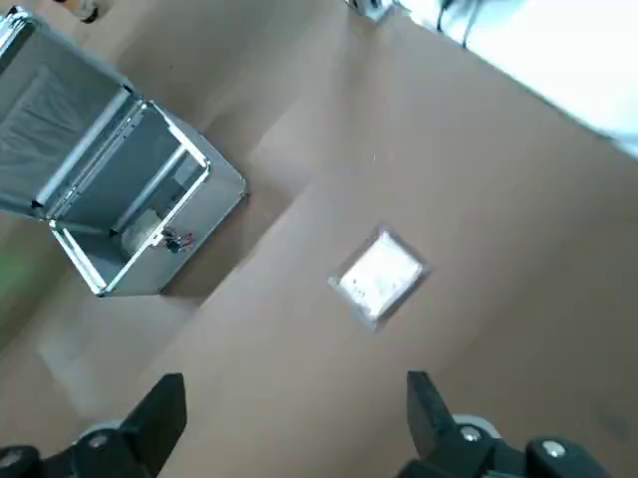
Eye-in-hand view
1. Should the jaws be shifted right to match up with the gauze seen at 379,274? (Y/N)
Y
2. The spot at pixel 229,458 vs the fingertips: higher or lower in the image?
In the image, the spot at pixel 229,458 appears lower than the fingertips.
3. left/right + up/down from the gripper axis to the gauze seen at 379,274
Move the gripper 3.5 inches right and 1.5 inches down.
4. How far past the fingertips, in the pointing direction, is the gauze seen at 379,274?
15.1 inches along the approach axis.
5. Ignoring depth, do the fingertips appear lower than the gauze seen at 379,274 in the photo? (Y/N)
Y.
